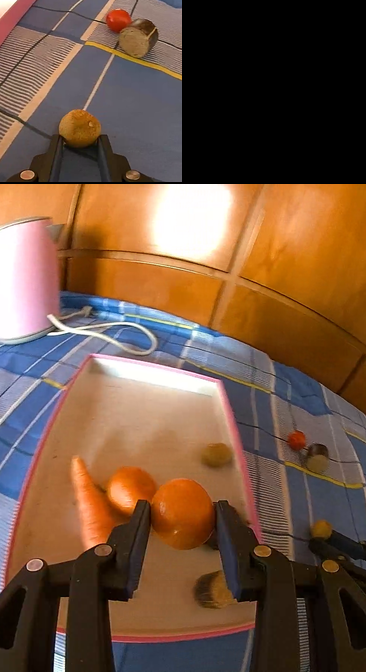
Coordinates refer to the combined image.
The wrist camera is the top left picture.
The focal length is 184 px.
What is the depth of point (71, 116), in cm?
11.8
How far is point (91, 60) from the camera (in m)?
0.178
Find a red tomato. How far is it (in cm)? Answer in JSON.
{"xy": [117, 20], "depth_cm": 19.3}
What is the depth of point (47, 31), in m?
0.206
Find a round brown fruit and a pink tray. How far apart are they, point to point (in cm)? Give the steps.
Round brown fruit: at (80, 127), depth ≈ 11.4 cm
Pink tray: at (12, 17), depth ≈ 19.7 cm
Difference in the image plane ≈ 13.8 cm
Depth difference = 19.7 − 11.4 = 8.3 cm
Straight-line distance = √(difference in the image plane² + depth difference²) = √(13.8² + 8.3²) = 16.1 cm
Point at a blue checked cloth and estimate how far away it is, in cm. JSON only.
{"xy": [158, 97], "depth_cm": 15.2}
